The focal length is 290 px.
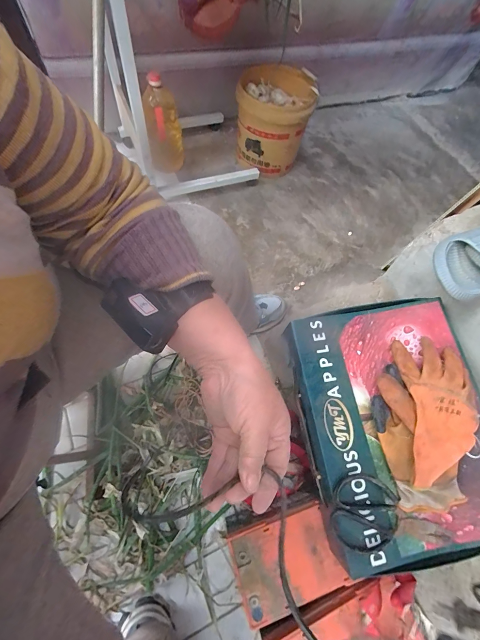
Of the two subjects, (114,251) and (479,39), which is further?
(479,39)

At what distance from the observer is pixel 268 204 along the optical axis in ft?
3.42

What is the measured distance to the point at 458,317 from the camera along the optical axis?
519 millimetres

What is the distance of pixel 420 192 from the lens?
3.666ft

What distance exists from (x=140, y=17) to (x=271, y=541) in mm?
1299

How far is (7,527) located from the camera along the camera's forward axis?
28.0 centimetres

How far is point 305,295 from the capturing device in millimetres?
856

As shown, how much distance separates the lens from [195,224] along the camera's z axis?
0.35 m

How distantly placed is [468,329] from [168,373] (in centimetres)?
63.0

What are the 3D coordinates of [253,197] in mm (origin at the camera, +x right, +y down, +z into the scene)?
(48, -442, 1053)

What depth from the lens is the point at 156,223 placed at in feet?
0.90

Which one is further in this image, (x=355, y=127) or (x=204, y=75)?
(x=355, y=127)

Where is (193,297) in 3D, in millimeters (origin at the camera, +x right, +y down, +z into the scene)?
(-43, -21, 269)

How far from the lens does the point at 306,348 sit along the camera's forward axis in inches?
19.20

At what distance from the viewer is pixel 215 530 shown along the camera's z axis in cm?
60.9

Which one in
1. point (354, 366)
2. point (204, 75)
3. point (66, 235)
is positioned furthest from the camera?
point (204, 75)

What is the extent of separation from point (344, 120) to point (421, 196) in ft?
1.77

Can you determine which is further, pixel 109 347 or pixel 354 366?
pixel 354 366

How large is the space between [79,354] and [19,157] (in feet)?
0.72

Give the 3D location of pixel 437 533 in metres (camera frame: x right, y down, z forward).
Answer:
(0.275, 0.297, 0.408)

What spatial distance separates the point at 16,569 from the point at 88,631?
8.4cm

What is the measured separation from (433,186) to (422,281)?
79.4 cm

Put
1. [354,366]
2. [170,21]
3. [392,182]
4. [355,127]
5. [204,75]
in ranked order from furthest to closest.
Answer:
[355,127]
[392,182]
[204,75]
[170,21]
[354,366]
